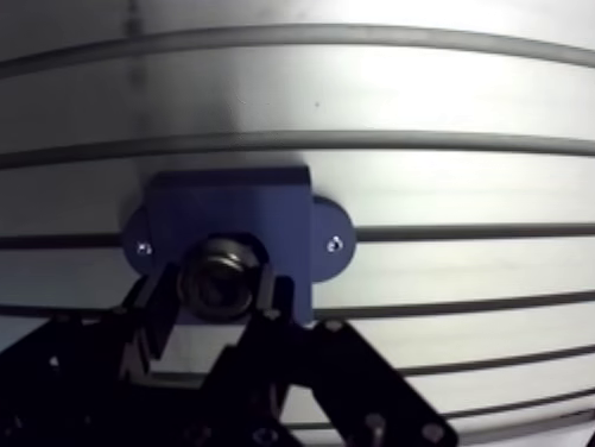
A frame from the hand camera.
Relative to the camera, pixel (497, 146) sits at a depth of 21.7 centimeters.
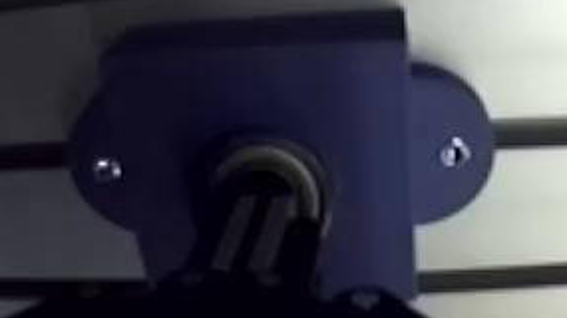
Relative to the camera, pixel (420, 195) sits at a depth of 20.2 centimeters.
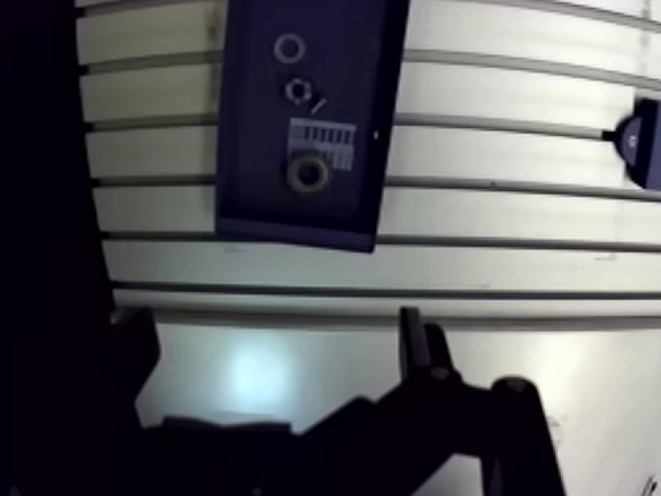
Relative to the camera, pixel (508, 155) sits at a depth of 38.0 centimeters.
